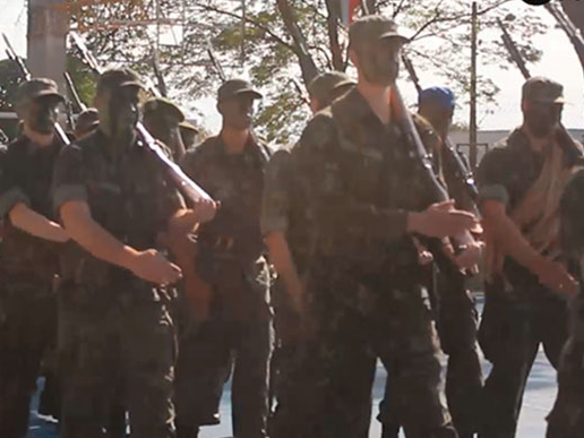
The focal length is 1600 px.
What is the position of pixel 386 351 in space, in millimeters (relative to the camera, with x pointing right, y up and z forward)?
(325, -455, 5500)

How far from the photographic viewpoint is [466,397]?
281 inches

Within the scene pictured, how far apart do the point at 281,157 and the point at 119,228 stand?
71cm

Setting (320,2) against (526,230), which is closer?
(526,230)

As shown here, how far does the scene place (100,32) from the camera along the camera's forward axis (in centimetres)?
2536

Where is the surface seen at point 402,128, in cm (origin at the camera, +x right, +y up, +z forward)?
(39, 32, 559)

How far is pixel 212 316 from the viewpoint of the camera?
7718 millimetres

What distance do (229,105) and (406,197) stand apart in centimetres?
216

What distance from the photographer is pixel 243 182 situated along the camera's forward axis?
24.8 ft

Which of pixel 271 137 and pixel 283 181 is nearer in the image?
pixel 283 181

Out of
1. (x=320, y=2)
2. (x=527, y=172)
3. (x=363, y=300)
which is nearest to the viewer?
(x=363, y=300)

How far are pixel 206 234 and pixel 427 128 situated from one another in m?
1.88

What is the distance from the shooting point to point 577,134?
35588 millimetres

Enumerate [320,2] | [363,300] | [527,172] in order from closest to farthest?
[363,300] < [527,172] < [320,2]

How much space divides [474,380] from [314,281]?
1.77 meters

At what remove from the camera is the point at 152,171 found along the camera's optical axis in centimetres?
637

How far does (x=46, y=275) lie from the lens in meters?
7.21

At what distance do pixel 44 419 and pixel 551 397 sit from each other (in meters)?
3.54

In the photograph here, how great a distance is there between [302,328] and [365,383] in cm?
29

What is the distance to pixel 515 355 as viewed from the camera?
7.08 metres

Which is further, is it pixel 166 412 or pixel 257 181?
pixel 257 181

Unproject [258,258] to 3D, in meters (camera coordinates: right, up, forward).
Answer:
(-0.16, -0.19, 7.68)

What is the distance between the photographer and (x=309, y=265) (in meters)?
5.66
